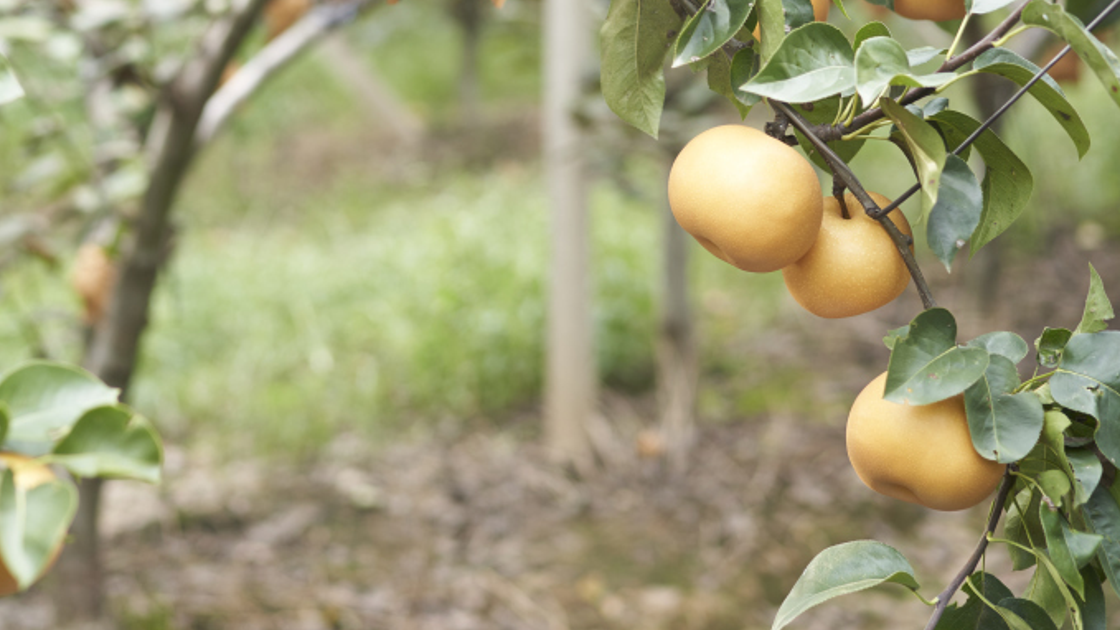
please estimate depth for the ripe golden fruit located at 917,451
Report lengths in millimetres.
Approximately 732 mm
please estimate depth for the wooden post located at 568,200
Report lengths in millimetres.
Approximately 2830 mm
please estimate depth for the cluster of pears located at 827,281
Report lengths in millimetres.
Approximately 751 mm
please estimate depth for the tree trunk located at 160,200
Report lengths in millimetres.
Approximately 1857 mm
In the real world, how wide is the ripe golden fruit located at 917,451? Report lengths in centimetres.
Approximately 8.9 cm
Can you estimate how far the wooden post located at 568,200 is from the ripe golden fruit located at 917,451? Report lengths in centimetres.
Approximately 210.3 cm
